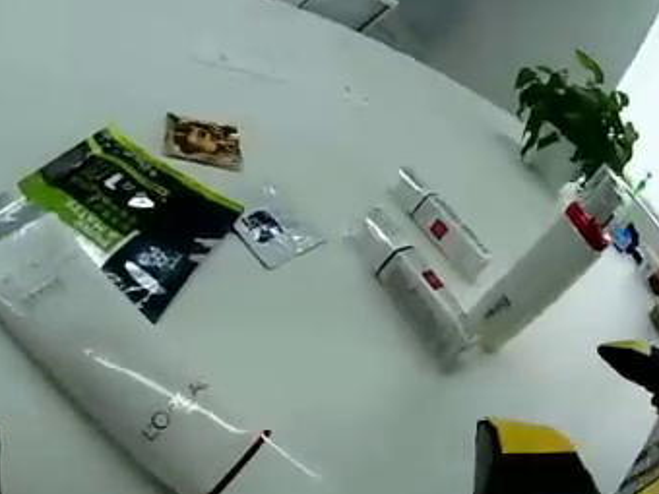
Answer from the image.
Between the spot at pixel [16, 167] and the spot at pixel [382, 47], how far is it, in cm?
111.4 centimeters
The spot at pixel [223, 59] and the spot at pixel [382, 47]: how much farther off is the second one, in cm?
64.2 centimeters
How far away does the spot at pixel [16, 167] sit from the point where this was shot, in cm?
19.7 centimeters
Estimate the camera's range to the spot at pixel [413, 92]. Give it in cm.
83.2 centimeters
What's the range from the camera to the spot at pixel [146, 487], in cm?
13.1 centimeters
In terms of distance to the camera, which is greater: the spot at pixel [530, 119] or the spot at pixel [247, 35]?
The spot at pixel [530, 119]
